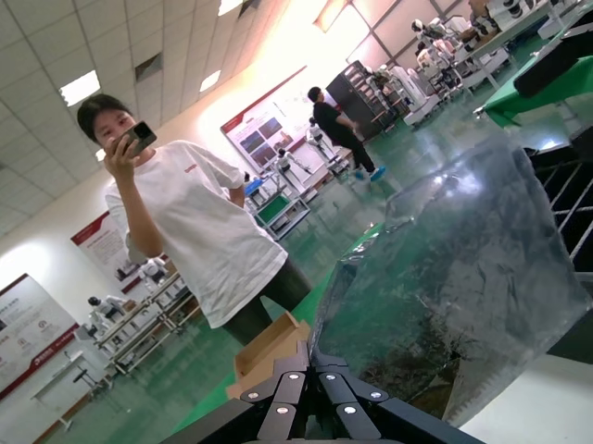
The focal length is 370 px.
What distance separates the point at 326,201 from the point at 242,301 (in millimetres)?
6123

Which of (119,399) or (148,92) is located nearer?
(119,399)

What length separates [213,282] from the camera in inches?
50.77

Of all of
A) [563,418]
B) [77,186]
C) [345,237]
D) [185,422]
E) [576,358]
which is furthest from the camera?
[77,186]

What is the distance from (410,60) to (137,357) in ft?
28.406

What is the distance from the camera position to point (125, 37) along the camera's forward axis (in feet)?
15.784

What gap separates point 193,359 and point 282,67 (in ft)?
23.860

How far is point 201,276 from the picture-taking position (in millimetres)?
1290

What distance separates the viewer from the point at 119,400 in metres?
5.722

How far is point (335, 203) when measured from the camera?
6.602m

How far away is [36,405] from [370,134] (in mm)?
9259

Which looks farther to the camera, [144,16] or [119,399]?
[119,399]

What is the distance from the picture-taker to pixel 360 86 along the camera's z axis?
28.324ft

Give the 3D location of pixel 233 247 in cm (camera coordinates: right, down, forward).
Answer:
(-22.1, 9.8, 132.0)

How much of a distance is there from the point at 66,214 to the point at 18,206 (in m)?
1.006

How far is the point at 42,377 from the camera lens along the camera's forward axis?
281.26 inches

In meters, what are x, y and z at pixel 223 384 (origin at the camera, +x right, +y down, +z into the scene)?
(-0.244, 0.568, 1.253)

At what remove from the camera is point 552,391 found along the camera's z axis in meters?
0.458

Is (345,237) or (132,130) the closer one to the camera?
(132,130)

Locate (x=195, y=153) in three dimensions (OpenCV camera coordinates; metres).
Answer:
(-0.385, -0.262, 1.410)

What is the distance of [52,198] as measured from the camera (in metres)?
7.500

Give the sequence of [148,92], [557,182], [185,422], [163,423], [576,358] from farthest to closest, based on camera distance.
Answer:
[148,92], [163,423], [185,422], [557,182], [576,358]

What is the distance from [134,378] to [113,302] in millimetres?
1569
